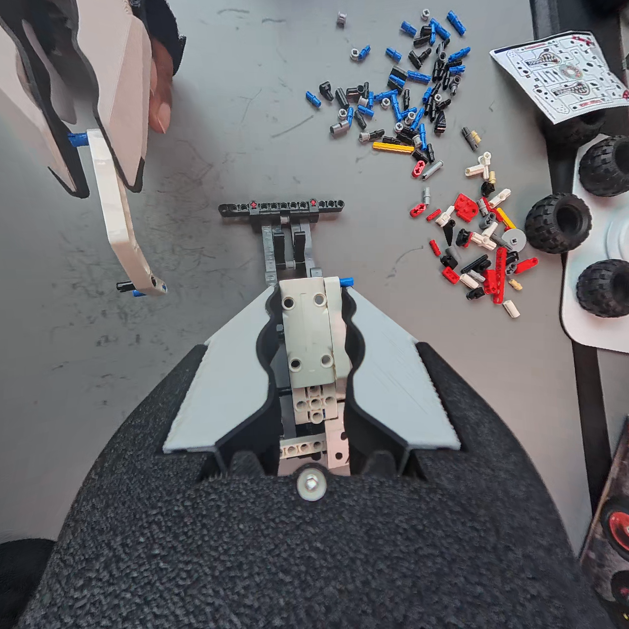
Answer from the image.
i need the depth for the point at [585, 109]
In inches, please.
9.5
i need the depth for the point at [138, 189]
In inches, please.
4.9
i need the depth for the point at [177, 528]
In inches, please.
1.8
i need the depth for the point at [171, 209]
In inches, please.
8.5
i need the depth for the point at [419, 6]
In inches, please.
10.2
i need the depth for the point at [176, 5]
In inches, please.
8.8
